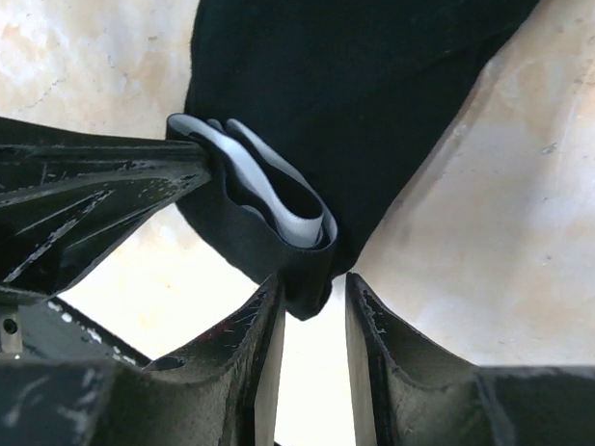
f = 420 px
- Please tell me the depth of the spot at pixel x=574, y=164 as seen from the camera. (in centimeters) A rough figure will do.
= 11
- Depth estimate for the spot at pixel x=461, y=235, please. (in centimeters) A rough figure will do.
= 14
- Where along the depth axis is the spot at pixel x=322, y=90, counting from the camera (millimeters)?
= 144
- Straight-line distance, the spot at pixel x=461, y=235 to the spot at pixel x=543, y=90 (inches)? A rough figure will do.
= 2
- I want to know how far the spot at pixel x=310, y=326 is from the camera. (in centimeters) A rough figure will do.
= 19
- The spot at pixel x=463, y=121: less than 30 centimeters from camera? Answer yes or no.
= Yes
